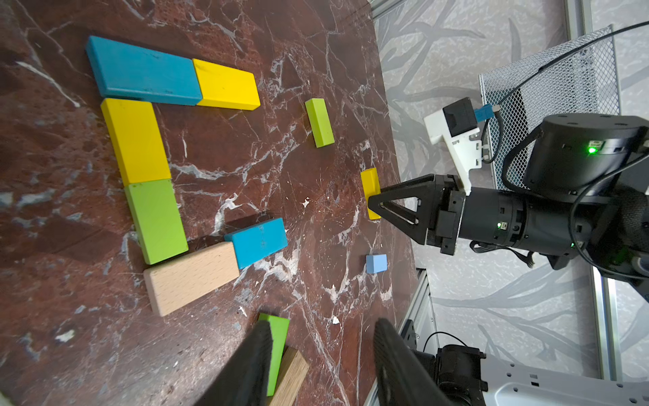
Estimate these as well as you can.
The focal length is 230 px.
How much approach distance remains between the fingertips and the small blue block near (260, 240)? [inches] Looks like 4.5 inches.
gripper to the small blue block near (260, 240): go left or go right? Left, that's it.
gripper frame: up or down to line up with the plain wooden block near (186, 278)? The gripper should go down.
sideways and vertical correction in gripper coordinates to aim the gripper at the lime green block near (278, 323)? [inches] It's 1.7 inches to the left and 4.3 inches down.
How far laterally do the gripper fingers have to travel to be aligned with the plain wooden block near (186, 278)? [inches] From here, 3.8 inches to the left.
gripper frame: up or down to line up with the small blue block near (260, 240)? Go down.
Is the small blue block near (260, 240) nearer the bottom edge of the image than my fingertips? No.
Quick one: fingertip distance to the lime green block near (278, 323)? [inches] That's about 5.7 inches.
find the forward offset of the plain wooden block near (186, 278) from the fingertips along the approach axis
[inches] 2.3 inches forward.
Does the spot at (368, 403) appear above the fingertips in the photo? No.
